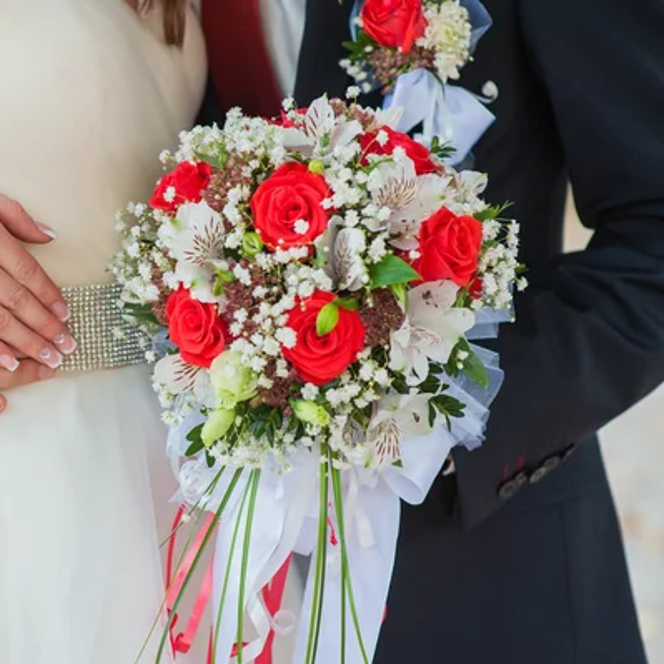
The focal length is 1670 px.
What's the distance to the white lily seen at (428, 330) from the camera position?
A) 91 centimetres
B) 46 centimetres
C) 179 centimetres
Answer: A
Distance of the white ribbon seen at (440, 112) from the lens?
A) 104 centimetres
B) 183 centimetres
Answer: A
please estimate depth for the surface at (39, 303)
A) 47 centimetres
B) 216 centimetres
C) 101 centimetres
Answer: C
